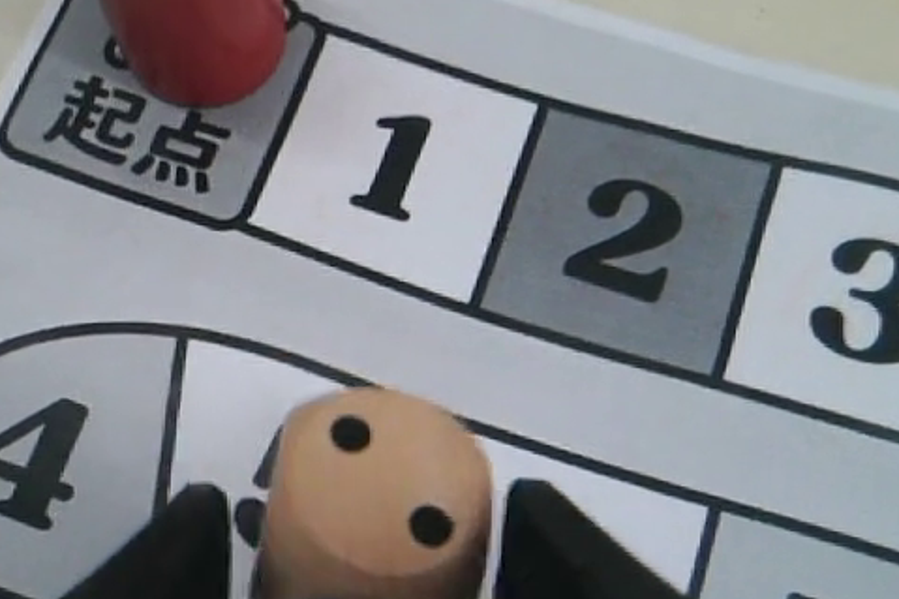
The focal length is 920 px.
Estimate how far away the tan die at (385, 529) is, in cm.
11.2
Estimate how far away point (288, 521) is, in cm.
10.7
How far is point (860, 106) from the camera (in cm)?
18.3
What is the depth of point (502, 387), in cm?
17.0
